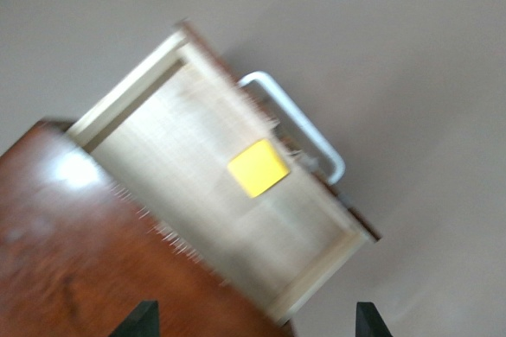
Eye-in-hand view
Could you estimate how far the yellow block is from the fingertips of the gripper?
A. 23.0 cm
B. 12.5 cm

A

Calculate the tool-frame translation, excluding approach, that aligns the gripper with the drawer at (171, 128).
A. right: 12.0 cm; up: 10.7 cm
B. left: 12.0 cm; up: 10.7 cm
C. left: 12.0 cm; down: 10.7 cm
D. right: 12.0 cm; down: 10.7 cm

B

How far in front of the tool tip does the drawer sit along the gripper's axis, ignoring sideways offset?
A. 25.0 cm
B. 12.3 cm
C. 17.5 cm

A

